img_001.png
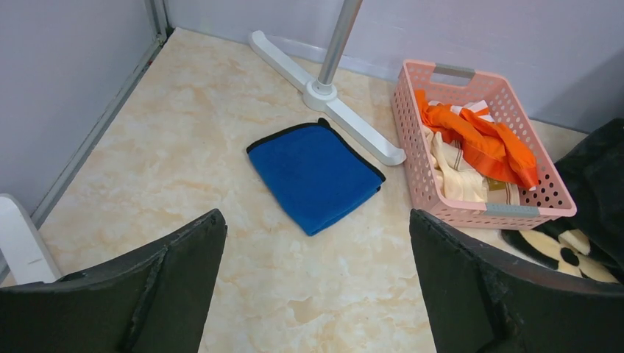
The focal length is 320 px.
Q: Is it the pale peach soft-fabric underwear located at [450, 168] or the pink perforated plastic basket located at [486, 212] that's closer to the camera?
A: pink perforated plastic basket
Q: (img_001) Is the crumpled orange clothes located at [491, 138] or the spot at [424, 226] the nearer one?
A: spot at [424, 226]
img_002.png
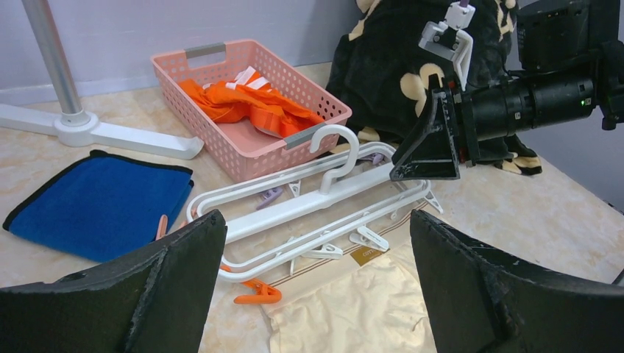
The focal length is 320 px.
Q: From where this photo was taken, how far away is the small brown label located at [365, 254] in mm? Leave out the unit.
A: 431
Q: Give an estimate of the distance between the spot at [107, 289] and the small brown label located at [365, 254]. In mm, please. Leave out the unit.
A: 389
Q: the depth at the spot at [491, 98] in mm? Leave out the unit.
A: 320
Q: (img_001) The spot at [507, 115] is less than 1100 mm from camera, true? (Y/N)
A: Y
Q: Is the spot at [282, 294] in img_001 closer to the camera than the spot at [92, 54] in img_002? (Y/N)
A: Y
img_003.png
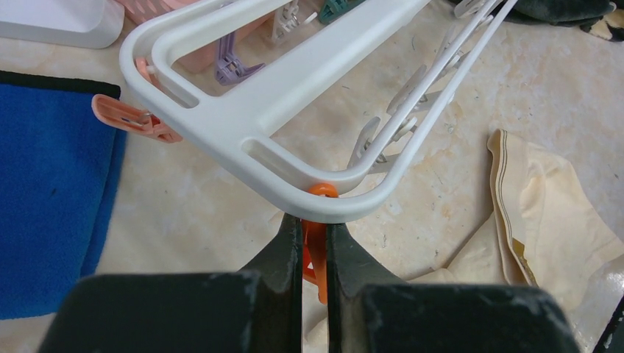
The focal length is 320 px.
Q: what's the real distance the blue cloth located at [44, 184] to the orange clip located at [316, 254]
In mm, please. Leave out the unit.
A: 185
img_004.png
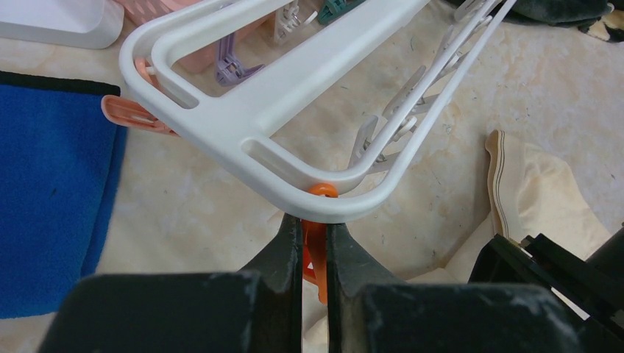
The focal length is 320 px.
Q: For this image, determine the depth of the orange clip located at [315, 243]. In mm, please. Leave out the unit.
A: 125
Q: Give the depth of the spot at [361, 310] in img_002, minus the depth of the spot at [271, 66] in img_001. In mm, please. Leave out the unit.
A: -219
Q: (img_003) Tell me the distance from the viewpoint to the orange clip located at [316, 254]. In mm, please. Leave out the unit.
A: 125
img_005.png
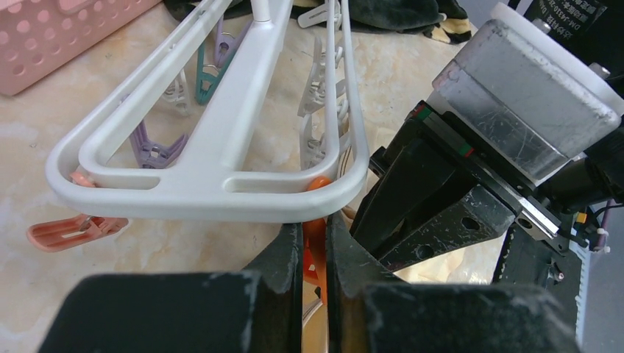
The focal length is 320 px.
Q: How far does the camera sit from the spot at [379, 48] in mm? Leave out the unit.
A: 447
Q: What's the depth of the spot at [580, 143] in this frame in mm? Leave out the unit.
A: 85
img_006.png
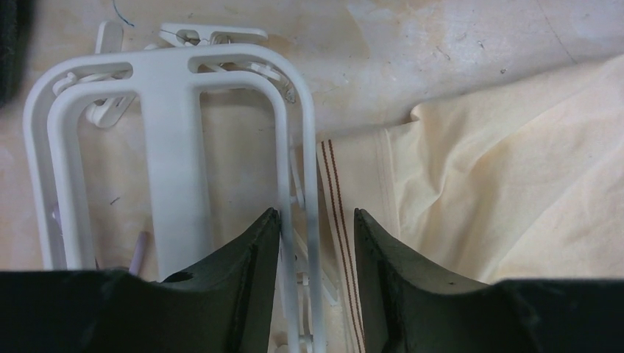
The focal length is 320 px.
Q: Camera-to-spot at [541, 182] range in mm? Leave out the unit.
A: 164
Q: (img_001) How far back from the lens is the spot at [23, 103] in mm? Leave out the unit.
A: 359
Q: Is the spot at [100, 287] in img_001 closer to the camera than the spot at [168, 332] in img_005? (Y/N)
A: N
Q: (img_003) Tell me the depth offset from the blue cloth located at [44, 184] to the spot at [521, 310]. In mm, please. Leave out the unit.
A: -163
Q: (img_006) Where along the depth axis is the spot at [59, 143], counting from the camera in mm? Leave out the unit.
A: 146
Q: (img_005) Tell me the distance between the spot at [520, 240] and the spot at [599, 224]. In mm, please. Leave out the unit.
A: 188
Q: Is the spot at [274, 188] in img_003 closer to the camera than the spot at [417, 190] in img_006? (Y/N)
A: Y
